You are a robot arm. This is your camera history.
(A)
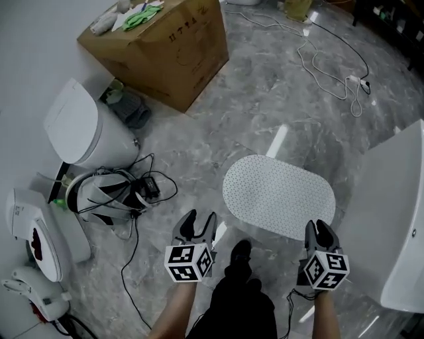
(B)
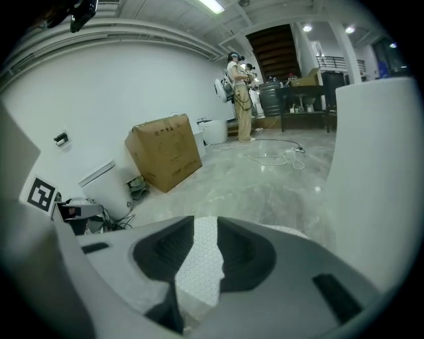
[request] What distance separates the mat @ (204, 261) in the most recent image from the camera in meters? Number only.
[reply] 0.328
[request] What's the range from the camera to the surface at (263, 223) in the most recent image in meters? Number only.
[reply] 0.409
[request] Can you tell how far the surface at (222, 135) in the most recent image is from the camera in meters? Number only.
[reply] 1.984
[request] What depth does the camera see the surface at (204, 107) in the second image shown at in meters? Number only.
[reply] 2.272
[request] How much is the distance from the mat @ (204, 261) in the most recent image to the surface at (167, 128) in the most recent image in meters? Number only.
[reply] 0.969
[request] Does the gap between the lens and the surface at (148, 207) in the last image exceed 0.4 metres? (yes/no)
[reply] yes
